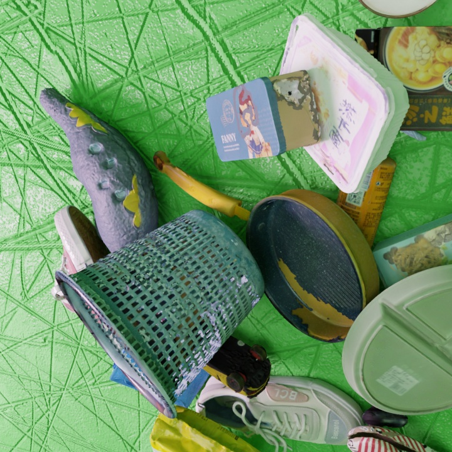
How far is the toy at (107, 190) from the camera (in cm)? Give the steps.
Opposite edges: (53, 88), (77, 272)
Actual size parallel to the image plane ≈ 26.2 cm
Size in the image = √((77 − 53)² + (272 − 88)²) = 186 px
Focal length ≈ 580 px
Depth = focal length × actual size / size in the image = 580 × 26.2 / 186 = 81.7 cm
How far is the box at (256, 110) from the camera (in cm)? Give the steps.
Opposite edges: (212, 133), (317, 105)
Actual size parallel to the image plane ≈ 13.0 cm
Size in the image = √((317 − 212)² + (133 − 105)²) = 109 px
Depth = focal length × actual size / size in the image = 580 × 13.0 / 109 = 69.2 cm
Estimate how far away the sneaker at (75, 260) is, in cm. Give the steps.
Opposite edges: (76, 207), (71, 312)
Actual size parallel to the image plane ≈ 15.8 cm
Size in the image = √((76 − 71)² + (312 − 207)²) = 105 px
Depth = focal length × actual size / size in the image = 580 × 15.8 / 105 = 87.3 cm
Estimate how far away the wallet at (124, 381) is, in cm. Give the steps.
Opposite edges: (109, 378), (204, 385)
Actual size parallel to the image plane ≈ 14.1 cm
Size in the image = √((204 − 109)² + (385 − 378)²) = 95 px
Depth = focal length × actual size / size in the image = 580 × 14.1 / 95 = 86.1 cm
